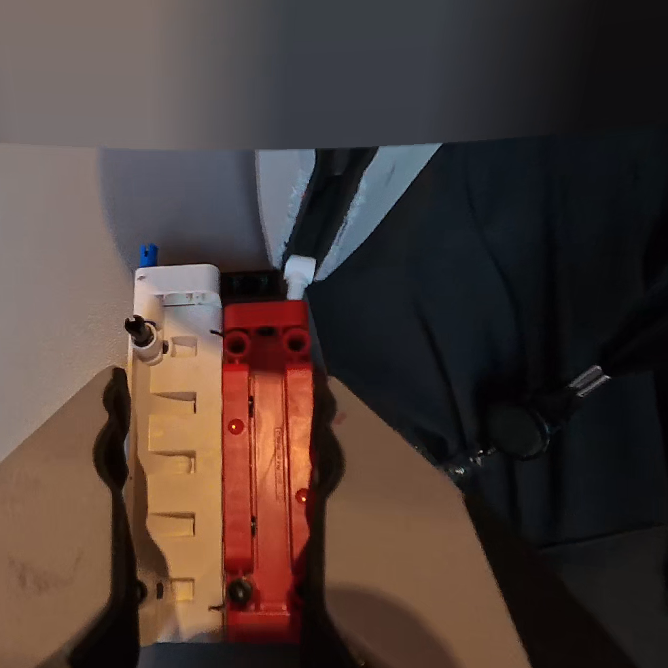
<question>Of the spot at x=146, y=283 and the spot at x=500, y=558, which lies nearer to the camera? Return JSON.</question>
<answer>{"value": "spot at x=500, y=558"}</answer>
<question>Camera-wise, the spot at x=307, y=611 or the spot at x=302, y=263, which is closer? Return JSON.</question>
<answer>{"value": "spot at x=307, y=611"}</answer>
<question>Is the spot at x=106, y=661 in excess of 10 centimeters from the lens? Return JSON.</question>
<answer>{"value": false}</answer>
